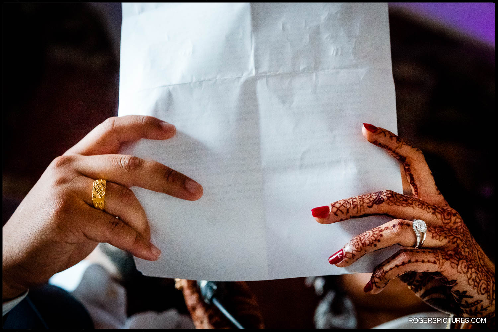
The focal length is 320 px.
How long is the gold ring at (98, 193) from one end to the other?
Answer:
2.2 cm.
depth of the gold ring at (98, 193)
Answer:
It's about 24.3 cm away.
